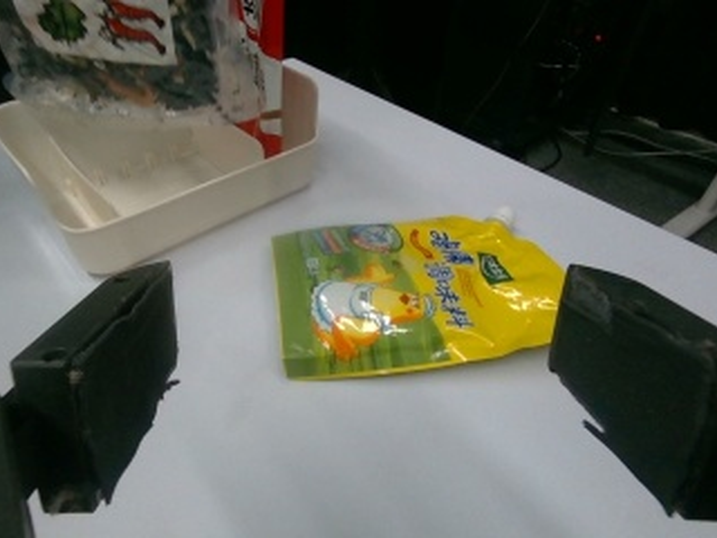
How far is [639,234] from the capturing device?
1.383 feet

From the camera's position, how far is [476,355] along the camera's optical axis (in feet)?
0.973

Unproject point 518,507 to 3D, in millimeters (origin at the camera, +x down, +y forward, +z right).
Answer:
(117, 246, 78)

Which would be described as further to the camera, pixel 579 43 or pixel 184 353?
pixel 579 43

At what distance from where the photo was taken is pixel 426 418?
27.9 centimetres

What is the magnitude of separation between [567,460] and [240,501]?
17.2cm

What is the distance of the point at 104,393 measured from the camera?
6.4 centimetres

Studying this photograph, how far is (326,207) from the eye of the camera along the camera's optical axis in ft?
1.406

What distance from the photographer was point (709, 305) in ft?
1.186

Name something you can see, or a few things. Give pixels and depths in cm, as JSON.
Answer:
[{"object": "tub", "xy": [166, 211], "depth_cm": 34.2}, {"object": "pouch", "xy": [413, 292], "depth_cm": 32.1}, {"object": "bag", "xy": [119, 52], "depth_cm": 28.6}]

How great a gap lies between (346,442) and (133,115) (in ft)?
0.826

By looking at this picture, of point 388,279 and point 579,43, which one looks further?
point 579,43

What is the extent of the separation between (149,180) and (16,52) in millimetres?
155

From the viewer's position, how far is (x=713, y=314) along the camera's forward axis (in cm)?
35.5

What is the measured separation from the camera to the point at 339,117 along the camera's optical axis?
0.566 meters

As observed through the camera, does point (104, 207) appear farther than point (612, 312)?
Yes

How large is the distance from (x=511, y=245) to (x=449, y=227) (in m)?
0.049

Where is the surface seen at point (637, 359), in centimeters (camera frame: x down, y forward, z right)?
(1.3, 7.5, 4.0)
